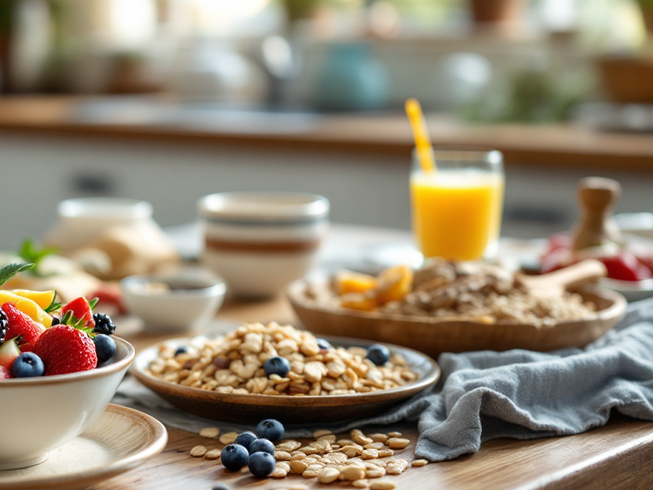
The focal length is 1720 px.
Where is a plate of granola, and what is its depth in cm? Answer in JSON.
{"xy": [457, 308], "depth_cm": 127.7}
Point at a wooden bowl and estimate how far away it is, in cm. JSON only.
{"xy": [458, 330], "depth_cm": 124.2}
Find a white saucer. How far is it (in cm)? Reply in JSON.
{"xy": [2, 487], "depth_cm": 93.4}
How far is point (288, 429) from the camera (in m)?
1.112
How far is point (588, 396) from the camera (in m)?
1.160
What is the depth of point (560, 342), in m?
1.255
